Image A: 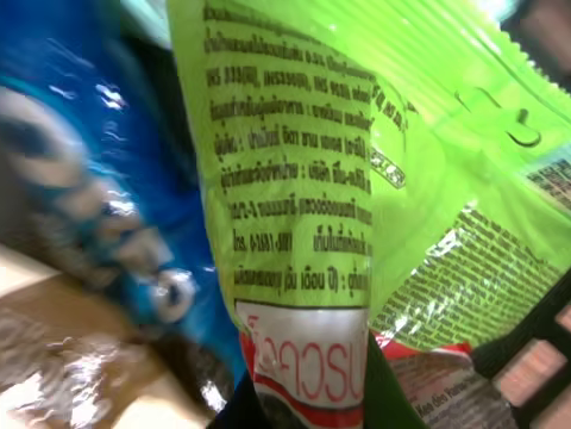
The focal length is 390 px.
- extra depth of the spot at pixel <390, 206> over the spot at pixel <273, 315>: 0.064 meters
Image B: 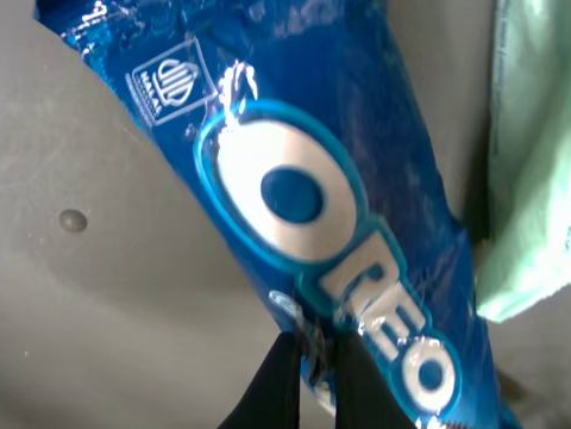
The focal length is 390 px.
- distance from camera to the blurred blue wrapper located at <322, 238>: 0.075 meters
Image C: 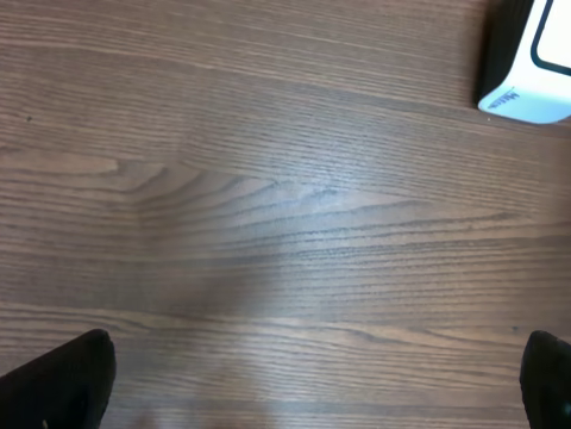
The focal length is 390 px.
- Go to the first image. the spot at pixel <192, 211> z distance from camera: 0.130 meters
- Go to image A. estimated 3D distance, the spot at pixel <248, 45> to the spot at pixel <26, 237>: 0.107 meters
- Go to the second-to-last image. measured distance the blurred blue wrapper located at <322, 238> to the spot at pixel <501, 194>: 0.047 meters
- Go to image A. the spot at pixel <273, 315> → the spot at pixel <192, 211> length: 0.072 meters
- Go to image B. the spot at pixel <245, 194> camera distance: 0.072 meters
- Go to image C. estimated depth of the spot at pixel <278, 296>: 0.343 meters
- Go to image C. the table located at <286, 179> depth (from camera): 0.346 meters
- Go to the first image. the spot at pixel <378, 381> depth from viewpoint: 0.062 meters
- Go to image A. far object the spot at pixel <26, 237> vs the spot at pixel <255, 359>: the spot at pixel <26, 237>
